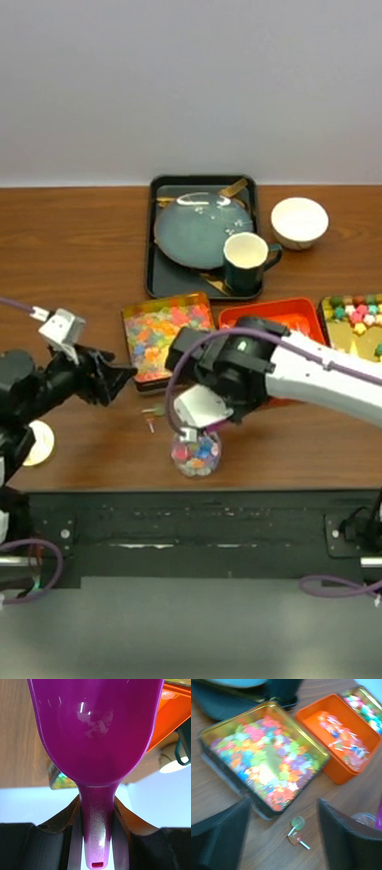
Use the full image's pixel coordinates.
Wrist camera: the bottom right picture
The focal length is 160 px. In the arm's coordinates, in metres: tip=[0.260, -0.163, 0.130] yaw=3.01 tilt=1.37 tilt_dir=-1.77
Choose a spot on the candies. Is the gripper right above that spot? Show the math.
Candies: pixel (266, 758)
Spot straight below the gripper: (261, 826)
Offset right in the picture ≈ -0.003 m
Offset up in the picture ≈ 0.125 m
Picture right, in the arm's axes = (cos(yaw), sin(yaw)) = (cos(3.01), sin(3.01)) = (-0.991, 0.131)
Picture up, in the arm's axes = (-sin(yaw), cos(yaw)) = (-0.131, -0.991)
Move = offset right × picture right + offset up × picture up = -0.003 × (-0.991, 0.131) + 0.125 × (-0.131, -0.991) = (-0.013, -0.124) m
New position = tip + move = (0.260, -0.163) + (-0.013, -0.124) = (0.247, -0.287) m
Distance to move = √((-0.013)² + (-0.124)²) = 0.125 m
Lined up (within 0.02 m)? 0.125 ≥ 0.02, so no
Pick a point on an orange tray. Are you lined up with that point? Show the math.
Orange tray: pixel (308, 716)
Spot straight below the gripper: (261, 826)
Offset right in the picture ≈ 0.096 m
Offset up in the picture ≈ 0.290 m
Picture right, in the arm's axes = (cos(yaw), sin(yaw)) = (cos(3.01), sin(3.01)) = (-0.991, 0.131)
Picture up, in the arm's axes = (-sin(yaw), cos(yaw)) = (-0.131, -0.991)
Move = offset right × picture right + offset up × picture up = 0.096 × (-0.991, 0.131) + 0.290 × (-0.131, -0.991) = (-0.133, -0.275) m
New position = tip + move = (0.260, -0.163) + (-0.133, -0.275) = (0.127, -0.438) m
Distance to move = √((-0.133)² + (-0.275)²) = 0.305 m
Lined up (within 0.02 m)? 0.305 ≥ 0.02, so no
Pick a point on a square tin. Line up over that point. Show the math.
Square tin: pixel (210, 732)
Spot straight below the gripper: (261, 826)
Offset right in the picture ≈ -0.101 m
Offset up in the picture ≈ 0.129 m
Picture right, in the arm's axes = (cos(yaw), sin(yaw)) = (cos(3.01), sin(3.01)) = (-0.991, 0.131)
Picture up, in the arm's axes = (-sin(yaw), cos(yaw)) = (-0.131, -0.991)
Move = offset right × picture right + offset up × picture up = -0.101 × (-0.991, 0.131) + 0.129 × (-0.131, -0.991) = (0.083, -0.141) m
New position = tip + move = (0.260, -0.163) + (0.083, -0.141) = (0.343, -0.304) m
Distance to move = √(0.083² + (-0.141)²) = 0.164 m
Lined up already (within 0.02 m)? 0.164 ≥ 0.02, so no
